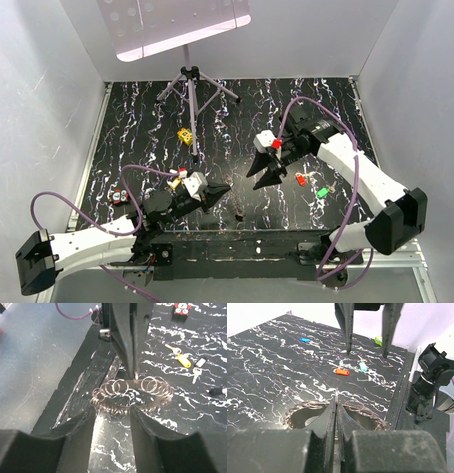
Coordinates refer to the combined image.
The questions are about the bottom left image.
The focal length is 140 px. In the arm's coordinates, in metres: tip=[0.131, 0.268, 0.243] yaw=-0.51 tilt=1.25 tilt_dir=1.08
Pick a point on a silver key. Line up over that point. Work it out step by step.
Silver key: at (197, 370)
Spot straight below the gripper: (117, 430)
Gap right in the image ≈ 0.235 m
Gap up in the image ≈ 0.169 m
Image right, in the arm's axes = (cos(yaw), sin(yaw)) = (cos(-0.51), sin(-0.51)) = (0.873, -0.488)
Image up, in the arm's axes = (-sin(yaw), cos(yaw)) = (0.488, 0.873)
Move = gap right · image right + gap up · image up = 0.235 · (0.873, -0.488) + 0.169 · (0.488, 0.873) = (0.288, 0.033) m
New position = tip + move = (0.131, 0.268) + (0.288, 0.033) = (0.419, 0.301) m
Distance to move = √(0.288² + 0.033²) = 0.290 m
Lined up to begin with (within 0.02 m)? 0.290 ≥ 0.02, so no
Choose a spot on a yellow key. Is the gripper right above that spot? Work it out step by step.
Yellow key: at (183, 360)
Spot straight below the gripper: (117, 430)
Gap right in the image ≈ 0.200 m
Gap up in the image ≈ 0.200 m
Image right, in the arm's axes = (cos(yaw), sin(yaw)) = (cos(-0.51), sin(-0.51)) = (0.873, -0.488)
Image up, in the arm's axes = (-sin(yaw), cos(yaw)) = (0.488, 0.873)
Move = gap right · image right + gap up · image up = 0.200 · (0.873, -0.488) + 0.200 · (0.488, 0.873) = (0.272, 0.077) m
New position = tip + move = (0.131, 0.268) + (0.272, 0.077) = (0.403, 0.345) m
Distance to move = √(0.272² + 0.077²) = 0.283 m
Lined up (within 0.02 m)? 0.283 ≥ 0.02, so no
